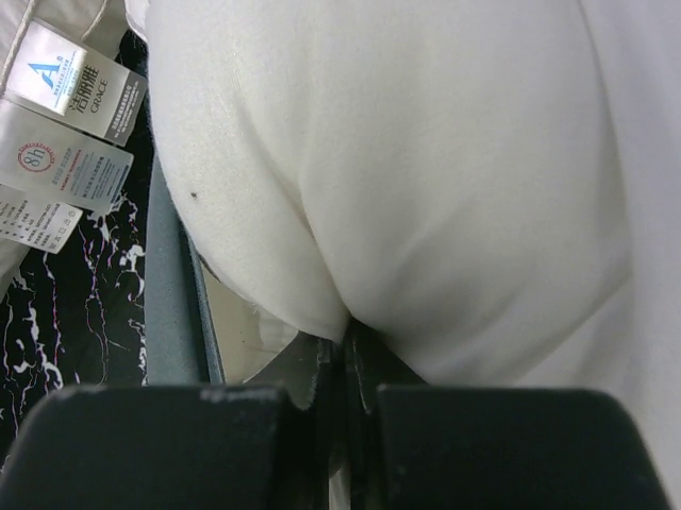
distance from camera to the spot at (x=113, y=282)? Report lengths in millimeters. 346 millimeters
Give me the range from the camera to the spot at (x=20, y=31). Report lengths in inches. 9 inches
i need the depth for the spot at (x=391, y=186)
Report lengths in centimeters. 10 centimeters
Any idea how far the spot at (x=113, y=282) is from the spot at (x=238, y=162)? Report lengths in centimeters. 31 centimeters
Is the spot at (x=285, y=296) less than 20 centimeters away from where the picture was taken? Yes
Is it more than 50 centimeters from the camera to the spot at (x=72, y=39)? No
